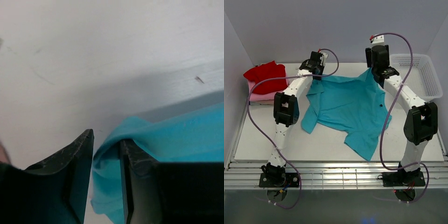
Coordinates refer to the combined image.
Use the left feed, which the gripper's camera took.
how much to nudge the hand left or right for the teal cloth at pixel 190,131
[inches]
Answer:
3.0 inches right.
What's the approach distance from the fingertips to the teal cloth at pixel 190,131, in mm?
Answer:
Roughly 13 millimetres.
